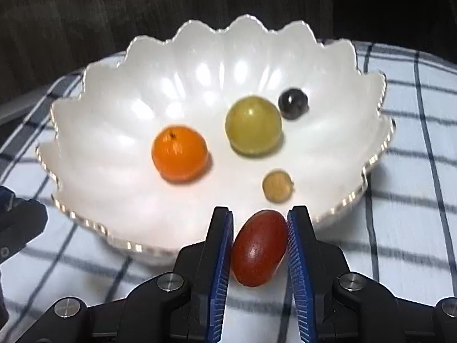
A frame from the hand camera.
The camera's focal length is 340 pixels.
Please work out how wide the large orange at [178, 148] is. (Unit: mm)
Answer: 45
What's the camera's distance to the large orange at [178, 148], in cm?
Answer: 26
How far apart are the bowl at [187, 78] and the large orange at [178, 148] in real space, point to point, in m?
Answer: 0.13
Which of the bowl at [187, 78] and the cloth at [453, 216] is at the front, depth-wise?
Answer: cloth
